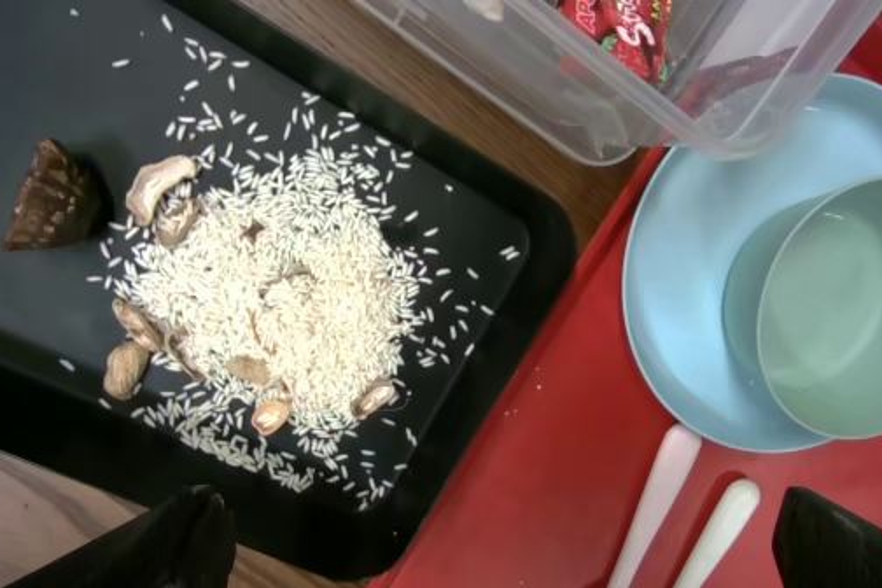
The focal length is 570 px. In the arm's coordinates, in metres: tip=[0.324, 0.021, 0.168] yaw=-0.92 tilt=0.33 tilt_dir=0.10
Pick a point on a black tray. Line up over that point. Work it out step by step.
Black tray: at (27, 317)
Spot straight below the gripper: (434, 323)
Error right in the picture ≈ -0.171 m
Error up in the picture ≈ 0.007 m
Picture right, in the arm's axes = (cos(yaw), sin(yaw)) = (cos(-0.92), sin(-0.92)) = (0.606, -0.796)
Picture up, in the arm's axes = (-sin(yaw), cos(yaw)) = (0.796, 0.606)
Move = error right × picture right + error up × picture up = -0.171 × (0.606, -0.796) + 0.007 × (0.796, 0.606) = (-0.098, 0.140) m
Target = tip + move = (0.324, 0.021) + (-0.098, 0.140) = (0.226, 0.161) m
Distance to move = √((-0.098)² + 0.140²) = 0.171 m
Lined up before the move (within 0.02 m)? 0.171 ≥ 0.02, so no
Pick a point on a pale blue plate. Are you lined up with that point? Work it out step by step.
Pale blue plate: at (860, 139)
Spot straight below the gripper: (434, 323)
Error right in the picture ≈ 0.209 m
Error up in the picture ≈ 0.091 m
Picture right, in the arm's axes = (cos(yaw), sin(yaw)) = (cos(-0.92), sin(-0.92)) = (0.606, -0.796)
Picture up, in the arm's axes = (-sin(yaw), cos(yaw)) = (0.796, 0.606)
Move = error right × picture right + error up × picture up = 0.209 × (0.606, -0.796) + 0.091 × (0.796, 0.606) = (0.199, -0.111) m
Target = tip + move = (0.324, 0.021) + (0.199, -0.111) = (0.523, -0.090) m
Distance to move = √(0.199² + (-0.111)²) = 0.228 m
Lined up (within 0.02 m)? 0.228 ≥ 0.02, so no
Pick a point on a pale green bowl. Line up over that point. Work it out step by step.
Pale green bowl: at (860, 273)
Spot straight below the gripper: (434, 323)
Error right in the picture ≈ 0.223 m
Error up in the picture ≈ 0.024 m
Picture right, in the arm's axes = (cos(yaw), sin(yaw)) = (cos(-0.92), sin(-0.92)) = (0.606, -0.796)
Picture up, in the arm's axes = (-sin(yaw), cos(yaw)) = (0.796, 0.606)
Move = error right × picture right + error up × picture up = 0.223 × (0.606, -0.796) + 0.024 × (0.796, 0.606) = (0.154, -0.163) m
Target = tip + move = (0.324, 0.021) + (0.154, -0.163) = (0.478, -0.142) m
Distance to move = √(0.154² + (-0.163)²) = 0.224 m
Lined up before the move (within 0.02 m)? 0.224 ≥ 0.02, so no
